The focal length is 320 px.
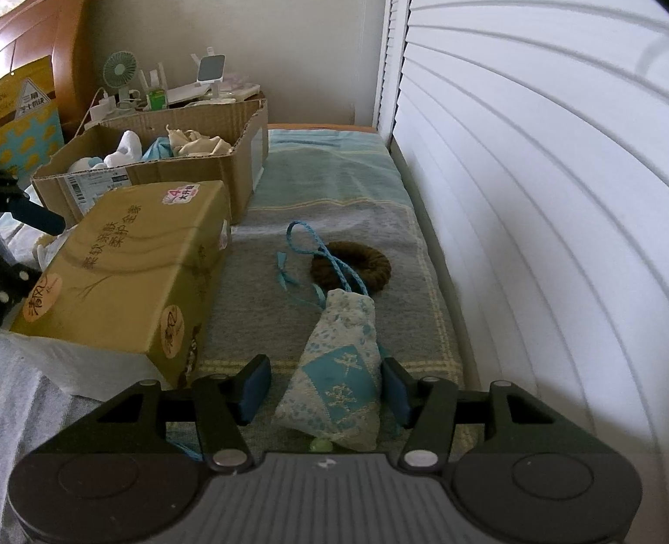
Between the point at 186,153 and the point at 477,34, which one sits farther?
the point at 186,153

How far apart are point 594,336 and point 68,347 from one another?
210 mm

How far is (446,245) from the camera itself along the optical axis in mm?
250

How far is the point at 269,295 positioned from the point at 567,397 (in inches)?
6.71

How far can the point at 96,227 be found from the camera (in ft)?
0.507

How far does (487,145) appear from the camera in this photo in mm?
179

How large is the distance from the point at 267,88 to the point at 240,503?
3.355ft

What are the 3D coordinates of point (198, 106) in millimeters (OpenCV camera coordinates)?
(-146, -183, 300)

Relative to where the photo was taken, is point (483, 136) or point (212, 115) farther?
point (212, 115)

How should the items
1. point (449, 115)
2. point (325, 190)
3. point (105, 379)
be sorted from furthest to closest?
1. point (325, 190)
2. point (449, 115)
3. point (105, 379)

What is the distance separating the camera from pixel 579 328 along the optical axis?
0.098 metres

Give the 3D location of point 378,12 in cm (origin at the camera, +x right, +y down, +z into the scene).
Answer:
(12.6, -71.6, 67.3)

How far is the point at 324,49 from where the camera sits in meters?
0.775

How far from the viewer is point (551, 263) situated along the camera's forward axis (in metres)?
0.120

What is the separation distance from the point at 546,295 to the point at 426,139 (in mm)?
234

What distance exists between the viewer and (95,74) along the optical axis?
2.166 feet

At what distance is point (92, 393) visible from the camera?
12.7 cm
